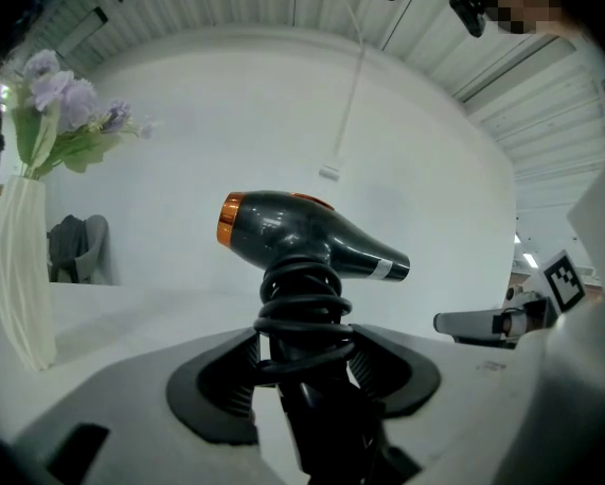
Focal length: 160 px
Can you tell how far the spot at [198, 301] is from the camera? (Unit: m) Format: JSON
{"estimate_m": 0.367}
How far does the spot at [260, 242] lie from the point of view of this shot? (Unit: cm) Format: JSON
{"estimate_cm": 13.1}
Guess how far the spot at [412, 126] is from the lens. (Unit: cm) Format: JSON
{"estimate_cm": 72.4}
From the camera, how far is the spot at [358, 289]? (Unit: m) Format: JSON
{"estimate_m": 0.681}
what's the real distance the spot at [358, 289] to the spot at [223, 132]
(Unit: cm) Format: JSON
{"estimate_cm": 96.0}
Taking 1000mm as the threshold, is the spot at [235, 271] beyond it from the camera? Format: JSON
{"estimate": false}
